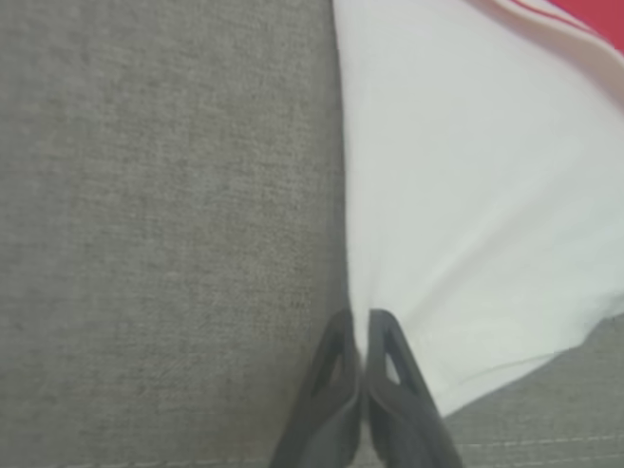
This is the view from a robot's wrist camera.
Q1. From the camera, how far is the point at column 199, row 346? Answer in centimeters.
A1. 9.7 cm

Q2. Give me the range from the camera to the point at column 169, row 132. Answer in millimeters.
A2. 106 mm

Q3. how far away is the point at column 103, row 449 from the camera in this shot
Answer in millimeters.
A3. 92 mm

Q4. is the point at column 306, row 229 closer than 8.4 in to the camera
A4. yes

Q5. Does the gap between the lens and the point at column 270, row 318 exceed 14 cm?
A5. no

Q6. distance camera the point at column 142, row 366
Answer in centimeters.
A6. 9.3 cm

